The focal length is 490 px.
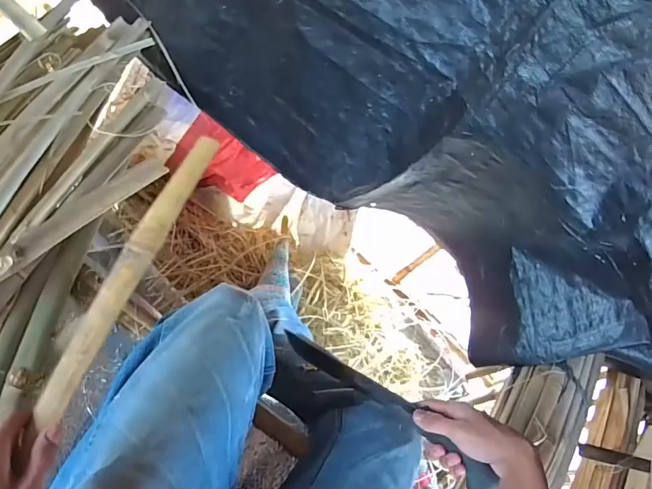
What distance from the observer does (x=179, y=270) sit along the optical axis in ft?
3.547

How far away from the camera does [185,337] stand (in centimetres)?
54.0

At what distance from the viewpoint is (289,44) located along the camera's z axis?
2.121 feet

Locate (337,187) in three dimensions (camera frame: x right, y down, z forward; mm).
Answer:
(22, -100, 853)

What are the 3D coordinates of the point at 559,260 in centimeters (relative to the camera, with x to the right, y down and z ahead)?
(39.8, 0.8, 74.9)

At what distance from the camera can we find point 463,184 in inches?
28.27

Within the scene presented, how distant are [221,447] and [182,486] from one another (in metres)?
0.073

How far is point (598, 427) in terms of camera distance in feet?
2.984

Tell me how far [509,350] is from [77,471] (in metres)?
0.708

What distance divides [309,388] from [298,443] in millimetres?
107

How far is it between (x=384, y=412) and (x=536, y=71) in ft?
1.587

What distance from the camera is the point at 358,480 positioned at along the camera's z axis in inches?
21.79

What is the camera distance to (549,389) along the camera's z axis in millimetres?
745

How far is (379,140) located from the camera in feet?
2.308

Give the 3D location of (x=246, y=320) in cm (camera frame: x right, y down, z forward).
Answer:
(-9.6, 9.3, 57.9)

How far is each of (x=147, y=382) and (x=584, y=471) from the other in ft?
3.002

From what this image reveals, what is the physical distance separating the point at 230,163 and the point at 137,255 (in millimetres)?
596

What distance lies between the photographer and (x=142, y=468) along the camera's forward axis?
412 mm
